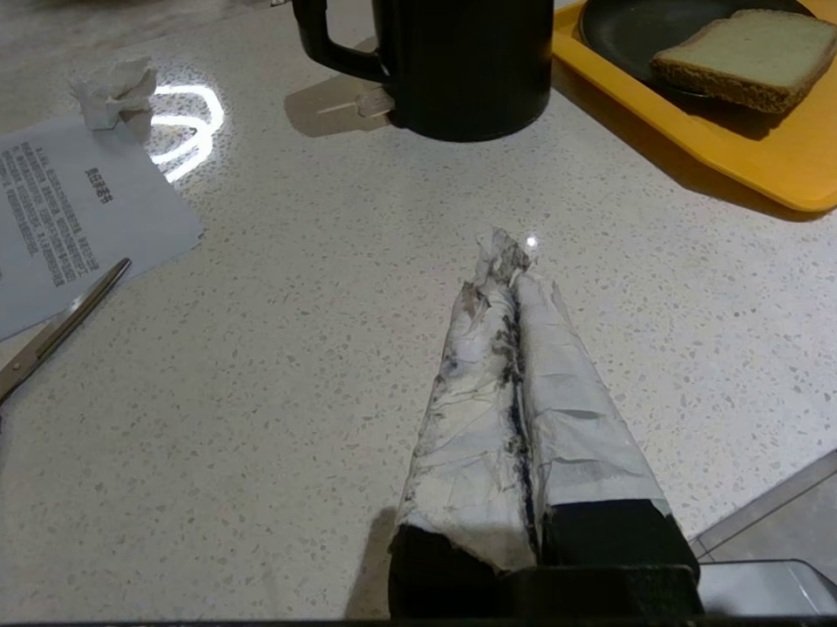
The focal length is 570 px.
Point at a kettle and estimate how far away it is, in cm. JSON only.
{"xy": [462, 66], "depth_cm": 40.4}
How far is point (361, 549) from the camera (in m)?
0.273
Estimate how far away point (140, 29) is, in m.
0.632
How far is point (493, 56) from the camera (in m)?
0.401
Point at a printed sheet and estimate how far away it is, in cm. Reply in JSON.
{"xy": [27, 226], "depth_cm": 43.8}
